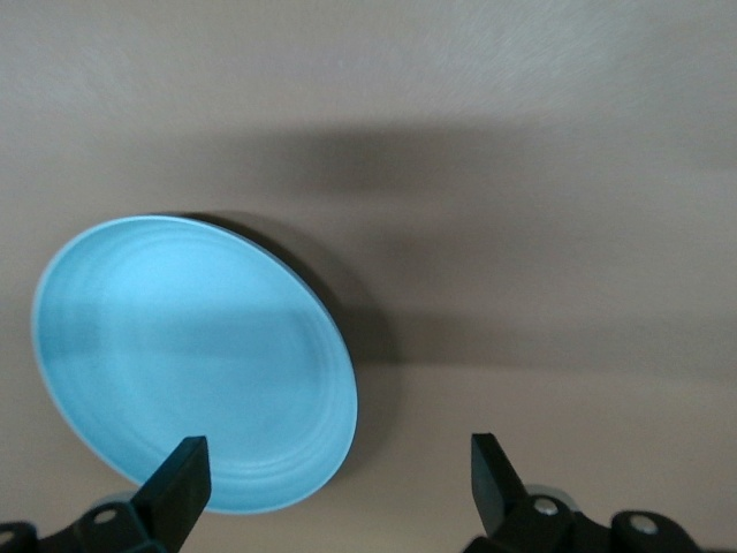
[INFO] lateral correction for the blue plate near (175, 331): Left
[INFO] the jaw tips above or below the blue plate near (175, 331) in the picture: Below
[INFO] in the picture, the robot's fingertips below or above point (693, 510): Above
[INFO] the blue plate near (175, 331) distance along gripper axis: 0.11 metres
